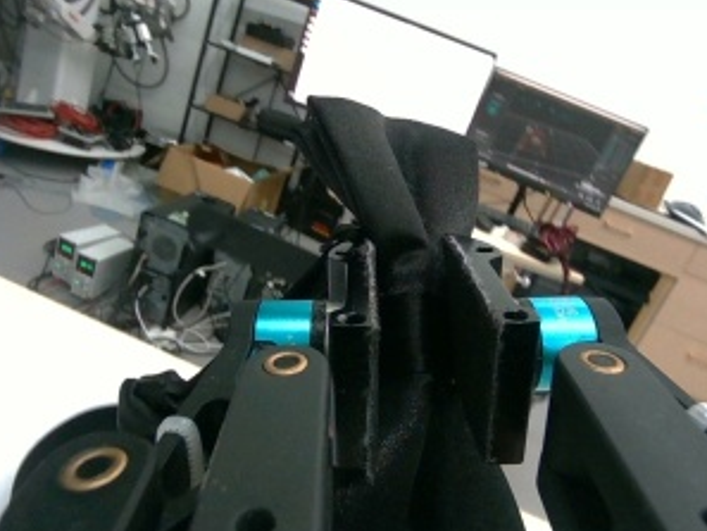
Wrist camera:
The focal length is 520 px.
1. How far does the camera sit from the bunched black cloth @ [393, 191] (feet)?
0.4
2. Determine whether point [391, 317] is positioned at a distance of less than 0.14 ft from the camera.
no
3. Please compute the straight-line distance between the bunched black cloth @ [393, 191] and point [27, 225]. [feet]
7.6
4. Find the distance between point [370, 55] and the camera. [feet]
5.4
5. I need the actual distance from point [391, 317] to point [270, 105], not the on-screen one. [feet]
11.0
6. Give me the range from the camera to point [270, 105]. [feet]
10.7
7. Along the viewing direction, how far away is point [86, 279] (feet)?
5.5
